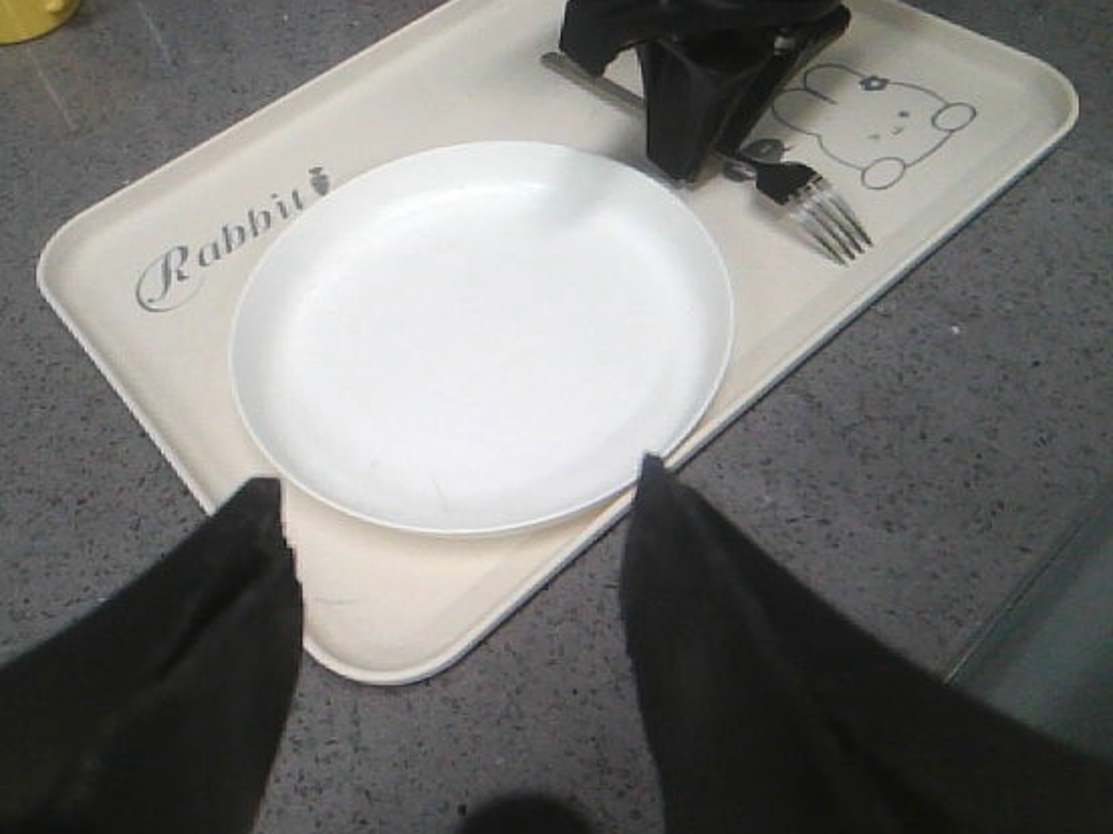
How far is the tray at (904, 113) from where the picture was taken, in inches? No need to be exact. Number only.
17
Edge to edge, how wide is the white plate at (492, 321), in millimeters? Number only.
180
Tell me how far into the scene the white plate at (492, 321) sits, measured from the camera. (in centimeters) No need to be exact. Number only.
38
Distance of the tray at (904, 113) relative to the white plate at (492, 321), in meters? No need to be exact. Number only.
0.20
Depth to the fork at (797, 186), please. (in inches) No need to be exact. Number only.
15
